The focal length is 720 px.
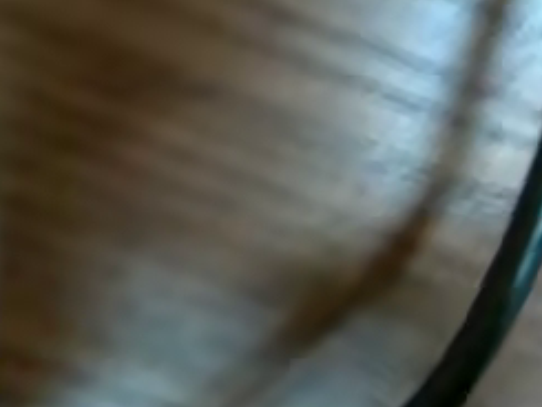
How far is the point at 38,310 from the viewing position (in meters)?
0.100

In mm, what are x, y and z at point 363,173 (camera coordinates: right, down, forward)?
(12, -4, 94)

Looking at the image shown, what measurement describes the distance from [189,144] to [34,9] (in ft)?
0.084

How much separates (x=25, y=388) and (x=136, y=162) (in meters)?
0.039

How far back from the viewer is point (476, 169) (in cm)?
9.4

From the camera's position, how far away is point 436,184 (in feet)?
0.312

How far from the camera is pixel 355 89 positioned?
91mm

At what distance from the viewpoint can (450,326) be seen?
0.102 metres

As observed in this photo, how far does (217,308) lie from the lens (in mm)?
100

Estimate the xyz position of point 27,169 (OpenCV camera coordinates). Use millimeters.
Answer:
(-32, -5, 93)

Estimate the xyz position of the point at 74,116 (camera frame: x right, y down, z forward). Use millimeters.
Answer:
(-25, -11, 91)

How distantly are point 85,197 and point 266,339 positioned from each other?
3.2 centimetres

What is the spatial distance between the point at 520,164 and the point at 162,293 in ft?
0.165

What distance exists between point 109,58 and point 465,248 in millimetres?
53

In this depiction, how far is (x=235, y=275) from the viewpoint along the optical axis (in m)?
0.099

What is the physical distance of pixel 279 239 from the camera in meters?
0.097

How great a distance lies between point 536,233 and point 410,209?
0.061ft

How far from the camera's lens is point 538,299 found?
0.101 metres
